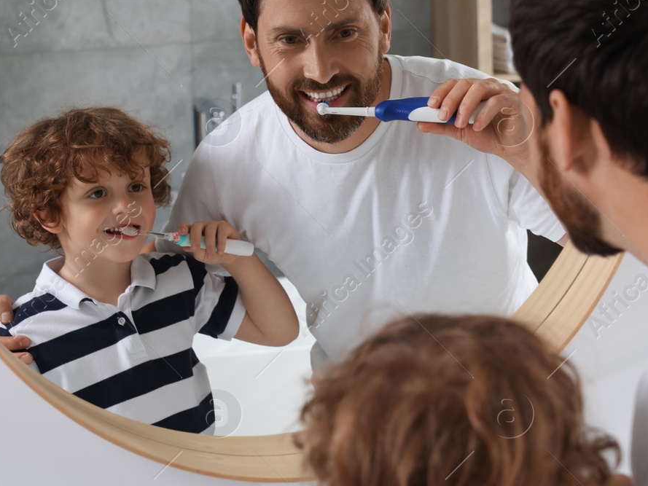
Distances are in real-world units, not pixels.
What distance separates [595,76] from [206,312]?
538 millimetres

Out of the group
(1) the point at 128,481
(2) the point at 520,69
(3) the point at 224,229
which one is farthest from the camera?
(3) the point at 224,229

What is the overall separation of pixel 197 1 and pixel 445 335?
1219 millimetres

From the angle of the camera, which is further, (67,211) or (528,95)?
(67,211)

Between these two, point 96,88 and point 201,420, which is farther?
point 96,88

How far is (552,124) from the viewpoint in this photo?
59cm

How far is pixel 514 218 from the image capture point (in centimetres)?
109

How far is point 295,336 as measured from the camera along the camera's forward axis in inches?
41.7

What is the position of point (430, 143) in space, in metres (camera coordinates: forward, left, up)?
(1.06, -0.11, 0.11)

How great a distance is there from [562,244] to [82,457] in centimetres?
54

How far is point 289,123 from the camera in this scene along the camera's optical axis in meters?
1.05

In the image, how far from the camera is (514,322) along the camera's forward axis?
0.50 metres

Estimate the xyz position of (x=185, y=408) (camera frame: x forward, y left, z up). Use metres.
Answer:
(0.96, 0.14, -0.16)

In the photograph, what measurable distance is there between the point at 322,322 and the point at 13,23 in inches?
28.8

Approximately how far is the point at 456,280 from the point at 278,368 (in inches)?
14.8

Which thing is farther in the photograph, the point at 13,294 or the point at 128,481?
the point at 13,294

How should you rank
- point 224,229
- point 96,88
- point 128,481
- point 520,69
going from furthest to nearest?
point 96,88
point 224,229
point 128,481
point 520,69

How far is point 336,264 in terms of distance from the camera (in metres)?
1.05

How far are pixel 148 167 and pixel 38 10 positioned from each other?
0.66 meters

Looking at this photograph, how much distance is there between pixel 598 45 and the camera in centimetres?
55

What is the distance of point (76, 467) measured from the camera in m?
0.72

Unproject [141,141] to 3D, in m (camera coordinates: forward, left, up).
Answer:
(0.96, 0.18, 0.10)

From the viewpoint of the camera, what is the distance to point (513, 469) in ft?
1.43
